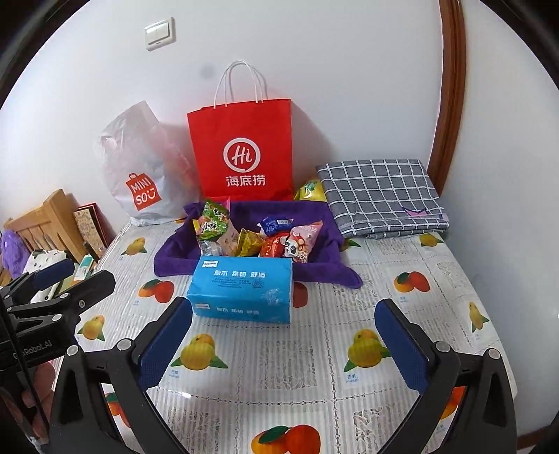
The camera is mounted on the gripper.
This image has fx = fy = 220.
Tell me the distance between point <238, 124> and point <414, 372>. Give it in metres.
Best guess: 0.473 m.

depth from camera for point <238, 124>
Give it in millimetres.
Close to 402 mm.

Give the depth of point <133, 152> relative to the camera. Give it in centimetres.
It's about 36.6 cm away.

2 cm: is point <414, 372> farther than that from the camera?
yes

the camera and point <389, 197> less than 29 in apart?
yes

